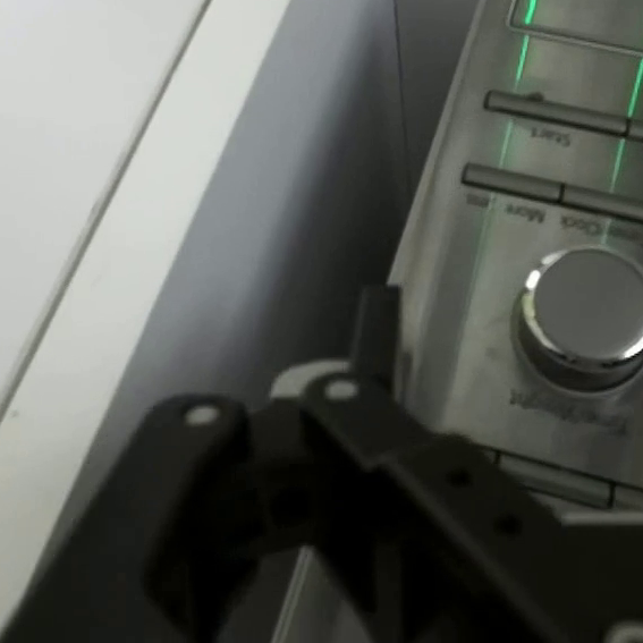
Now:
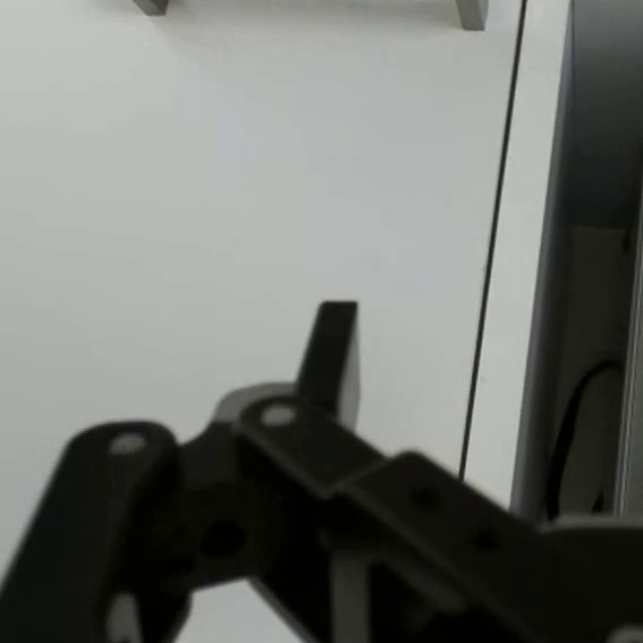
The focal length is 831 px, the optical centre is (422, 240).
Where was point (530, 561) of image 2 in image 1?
on the gripper
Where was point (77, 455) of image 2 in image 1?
on the gripper
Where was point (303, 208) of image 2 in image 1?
out of view
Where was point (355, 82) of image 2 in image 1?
out of view
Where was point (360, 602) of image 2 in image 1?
on the gripper
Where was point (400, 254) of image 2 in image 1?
out of view
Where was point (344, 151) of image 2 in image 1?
out of view
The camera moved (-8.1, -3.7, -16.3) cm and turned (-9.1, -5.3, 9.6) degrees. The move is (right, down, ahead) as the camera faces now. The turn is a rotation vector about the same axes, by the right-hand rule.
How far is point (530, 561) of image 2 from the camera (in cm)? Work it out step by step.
In image 1: it moves with the camera, so can't triangulate
Estimated depth: about 8.0 cm
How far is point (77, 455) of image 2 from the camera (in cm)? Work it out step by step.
In image 1: it moves with the camera, so can't triangulate
Estimated depth: about 10.4 cm
